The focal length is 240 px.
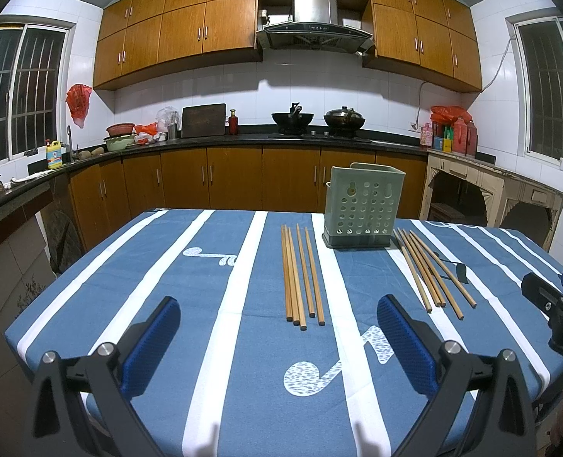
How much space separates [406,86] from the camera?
5.568 ft

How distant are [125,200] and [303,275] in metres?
1.88

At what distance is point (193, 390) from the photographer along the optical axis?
162mm

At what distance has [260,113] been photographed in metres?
1.90

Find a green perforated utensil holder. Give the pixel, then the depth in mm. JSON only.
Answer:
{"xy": [363, 209], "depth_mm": 390}

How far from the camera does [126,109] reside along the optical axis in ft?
6.16

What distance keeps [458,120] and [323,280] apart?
83.11 inches

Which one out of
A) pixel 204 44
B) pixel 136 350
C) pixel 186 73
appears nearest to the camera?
pixel 136 350

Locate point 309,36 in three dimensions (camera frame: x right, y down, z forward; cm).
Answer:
(21.1, -145.0, 134.6)

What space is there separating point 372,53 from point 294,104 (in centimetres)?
82.7

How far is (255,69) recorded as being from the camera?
5.723 feet

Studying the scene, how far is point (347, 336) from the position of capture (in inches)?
8.99

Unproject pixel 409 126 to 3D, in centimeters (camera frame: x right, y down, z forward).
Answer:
(120.1, -95.9, 184.4)

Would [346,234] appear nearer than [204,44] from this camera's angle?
Yes

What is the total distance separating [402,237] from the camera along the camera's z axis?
0.45 meters

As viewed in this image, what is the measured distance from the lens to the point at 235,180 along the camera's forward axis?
157.8cm

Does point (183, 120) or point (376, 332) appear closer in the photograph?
point (376, 332)

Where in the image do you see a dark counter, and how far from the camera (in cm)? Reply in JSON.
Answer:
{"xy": [242, 139], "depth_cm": 147.7}

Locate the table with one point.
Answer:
(165, 290)

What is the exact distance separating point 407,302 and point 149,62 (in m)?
2.25
